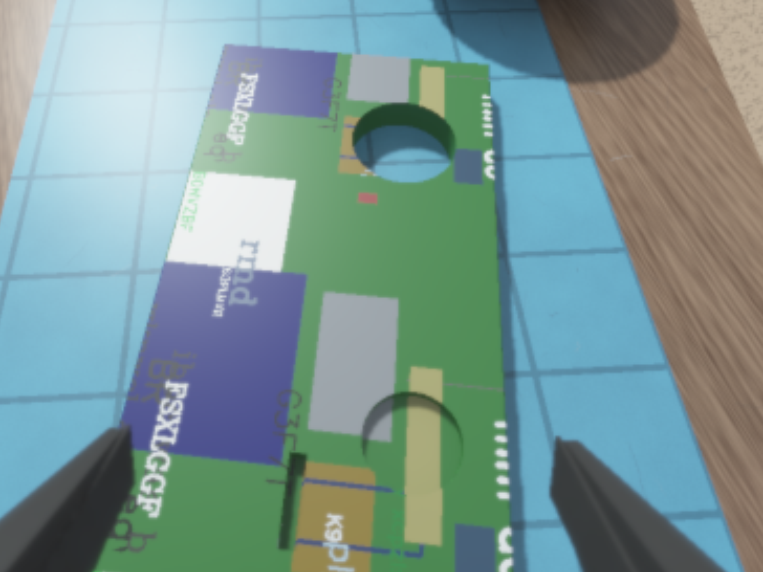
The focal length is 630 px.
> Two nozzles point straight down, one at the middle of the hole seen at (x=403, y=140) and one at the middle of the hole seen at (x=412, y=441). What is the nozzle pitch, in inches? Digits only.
4
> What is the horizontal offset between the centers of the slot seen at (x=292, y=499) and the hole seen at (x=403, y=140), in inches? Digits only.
5
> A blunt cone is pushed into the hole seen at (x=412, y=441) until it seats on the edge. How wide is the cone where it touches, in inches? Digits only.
1
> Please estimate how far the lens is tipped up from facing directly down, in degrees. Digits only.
28
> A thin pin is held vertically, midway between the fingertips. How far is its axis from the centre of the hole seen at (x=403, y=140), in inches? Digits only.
5
